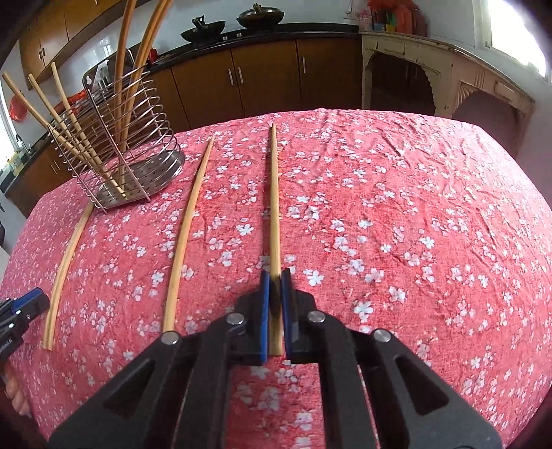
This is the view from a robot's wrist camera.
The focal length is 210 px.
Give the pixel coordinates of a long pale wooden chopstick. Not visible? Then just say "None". column 274, row 193
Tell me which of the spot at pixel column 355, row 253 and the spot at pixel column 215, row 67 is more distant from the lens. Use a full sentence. Of the two, the spot at pixel column 355, row 253 and the spot at pixel column 215, row 67, the farther is the spot at pixel column 215, row 67.
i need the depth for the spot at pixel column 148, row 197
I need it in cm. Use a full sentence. The range from the camera to the spot at pixel column 148, row 197 is 20 centimetres.
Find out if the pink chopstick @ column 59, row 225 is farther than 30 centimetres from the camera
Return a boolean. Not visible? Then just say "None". None
